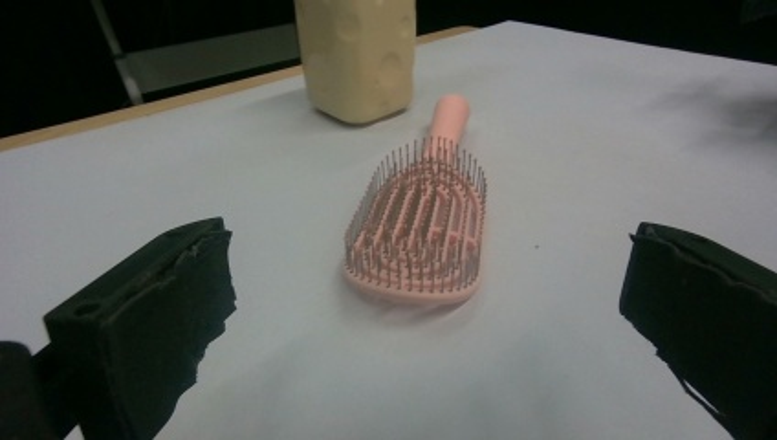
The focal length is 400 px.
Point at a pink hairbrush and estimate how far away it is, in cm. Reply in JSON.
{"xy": [413, 233], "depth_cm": 21.8}
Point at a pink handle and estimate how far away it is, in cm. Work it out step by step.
Position in the image: (451, 110)
Endpoints: (433, 122), (462, 132)
Size in pixels = √((462 - 433)² + (132 - 122)²) = 31 px
Physical size ≈ 2.4 cm
Depth = focal length · physical size / size in pixels = 400 · 2.4 / 31 = 31.0 cm
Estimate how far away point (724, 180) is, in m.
0.283
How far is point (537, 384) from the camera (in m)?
0.165
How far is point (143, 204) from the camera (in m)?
0.268
